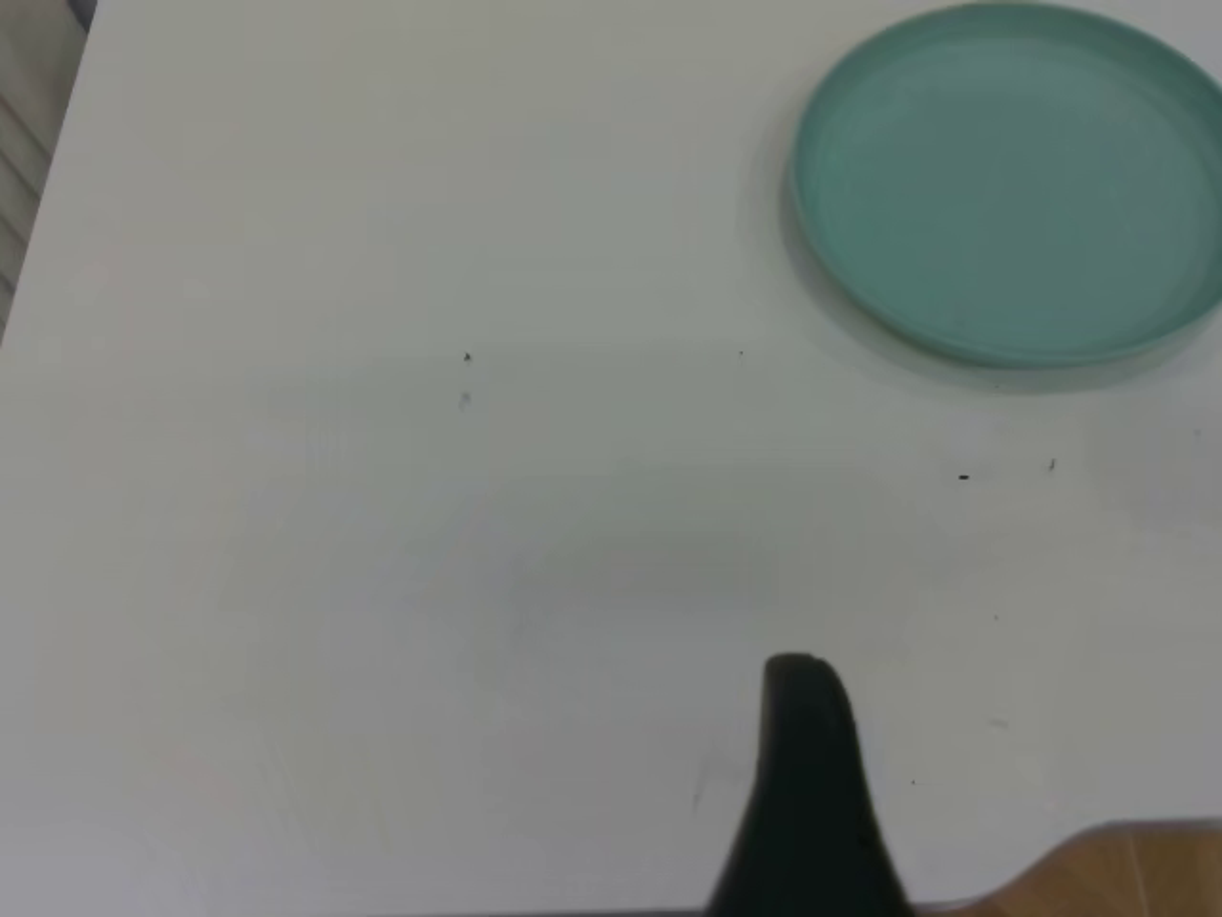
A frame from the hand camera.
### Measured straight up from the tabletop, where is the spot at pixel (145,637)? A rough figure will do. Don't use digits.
Zero millimetres.

